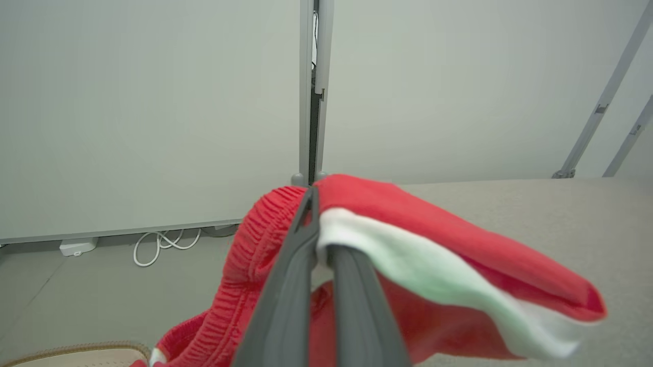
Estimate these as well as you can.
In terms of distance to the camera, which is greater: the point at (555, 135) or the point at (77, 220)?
the point at (555, 135)
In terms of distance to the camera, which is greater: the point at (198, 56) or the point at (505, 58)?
the point at (505, 58)
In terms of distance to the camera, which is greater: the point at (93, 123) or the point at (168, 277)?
the point at (168, 277)
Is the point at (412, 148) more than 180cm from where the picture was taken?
no
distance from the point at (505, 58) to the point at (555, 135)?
45.3cm
